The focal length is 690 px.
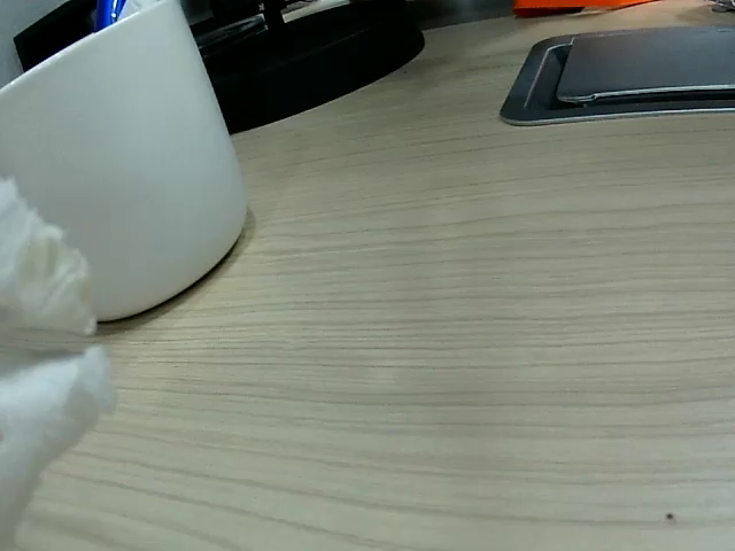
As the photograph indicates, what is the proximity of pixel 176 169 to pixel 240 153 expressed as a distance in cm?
12.7

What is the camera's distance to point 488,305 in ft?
0.50

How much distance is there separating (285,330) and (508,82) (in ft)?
0.54

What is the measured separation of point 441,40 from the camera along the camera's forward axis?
0.38 meters

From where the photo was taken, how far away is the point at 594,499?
102 mm

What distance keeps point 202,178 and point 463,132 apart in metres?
0.10

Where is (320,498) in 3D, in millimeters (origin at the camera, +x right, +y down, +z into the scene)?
(-14, 38, 121)

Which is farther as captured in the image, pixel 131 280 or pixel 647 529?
pixel 131 280

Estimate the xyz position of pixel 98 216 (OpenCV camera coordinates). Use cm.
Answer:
(-8.4, -2.1, 17.3)

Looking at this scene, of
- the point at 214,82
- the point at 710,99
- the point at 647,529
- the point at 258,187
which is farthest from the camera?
the point at 214,82

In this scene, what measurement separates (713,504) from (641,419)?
0.02 meters

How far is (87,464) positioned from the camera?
0.485 ft

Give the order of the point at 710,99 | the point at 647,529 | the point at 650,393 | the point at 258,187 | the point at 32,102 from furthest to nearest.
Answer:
the point at 258,187, the point at 710,99, the point at 32,102, the point at 650,393, the point at 647,529

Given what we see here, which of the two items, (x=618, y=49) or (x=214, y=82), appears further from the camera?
(x=214, y=82)

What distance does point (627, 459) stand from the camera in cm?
10.6

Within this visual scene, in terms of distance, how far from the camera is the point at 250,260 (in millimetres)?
210

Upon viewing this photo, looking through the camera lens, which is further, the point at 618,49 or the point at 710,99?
the point at 618,49

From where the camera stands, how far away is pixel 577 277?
152 millimetres

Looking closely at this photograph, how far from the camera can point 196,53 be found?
0.640ft

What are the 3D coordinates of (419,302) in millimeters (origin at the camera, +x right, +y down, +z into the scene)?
(5, 3, 163)

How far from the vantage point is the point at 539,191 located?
0.626 ft

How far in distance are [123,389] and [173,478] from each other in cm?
4.6

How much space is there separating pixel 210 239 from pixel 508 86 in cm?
14.4
